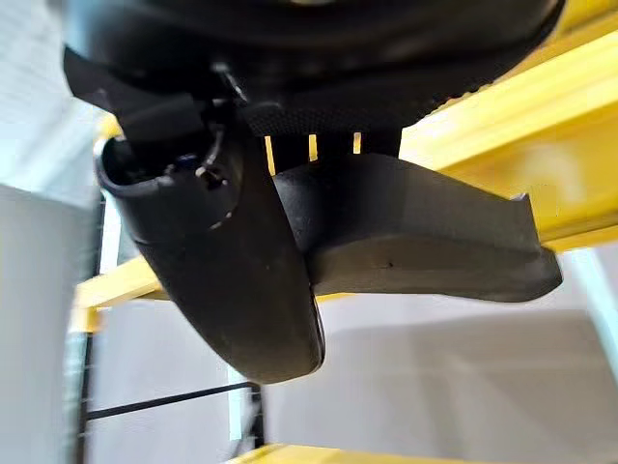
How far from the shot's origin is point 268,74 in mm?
51

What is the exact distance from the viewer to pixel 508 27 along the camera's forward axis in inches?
1.83

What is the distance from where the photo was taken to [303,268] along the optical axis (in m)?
0.076

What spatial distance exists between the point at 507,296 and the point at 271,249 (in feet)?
0.372

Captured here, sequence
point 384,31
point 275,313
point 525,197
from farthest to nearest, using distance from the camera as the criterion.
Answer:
point 525,197 → point 275,313 → point 384,31

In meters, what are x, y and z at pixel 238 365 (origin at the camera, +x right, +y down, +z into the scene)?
(-0.021, 0.038, 0.089)

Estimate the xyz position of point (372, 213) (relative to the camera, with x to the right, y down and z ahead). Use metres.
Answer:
(0.018, -0.008, 0.080)

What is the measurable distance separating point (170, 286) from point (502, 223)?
0.379ft

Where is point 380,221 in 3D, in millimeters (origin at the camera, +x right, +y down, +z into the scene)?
(20, -5, 79)

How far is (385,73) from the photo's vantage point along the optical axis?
0.173 ft

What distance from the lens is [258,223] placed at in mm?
61

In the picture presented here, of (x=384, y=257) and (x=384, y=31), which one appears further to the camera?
(x=384, y=257)

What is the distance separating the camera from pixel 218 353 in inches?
3.31

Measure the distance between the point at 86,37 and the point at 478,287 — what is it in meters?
0.131

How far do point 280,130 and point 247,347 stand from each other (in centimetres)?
5.9

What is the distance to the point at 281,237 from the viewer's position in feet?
0.220

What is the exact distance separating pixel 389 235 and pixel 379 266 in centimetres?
1.1

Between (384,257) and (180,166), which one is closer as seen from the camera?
(180,166)

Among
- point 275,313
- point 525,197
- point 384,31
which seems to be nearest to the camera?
point 384,31

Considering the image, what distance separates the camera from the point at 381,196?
0.276ft

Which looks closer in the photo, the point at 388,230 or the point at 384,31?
the point at 384,31

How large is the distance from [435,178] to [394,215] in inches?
1.14

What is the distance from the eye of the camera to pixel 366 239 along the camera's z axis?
0.076 metres
